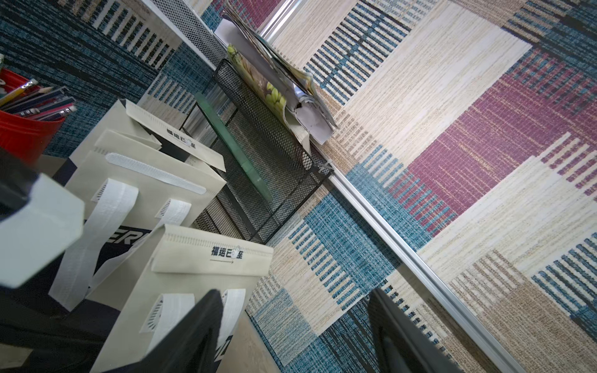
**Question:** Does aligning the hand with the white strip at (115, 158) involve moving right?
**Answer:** no

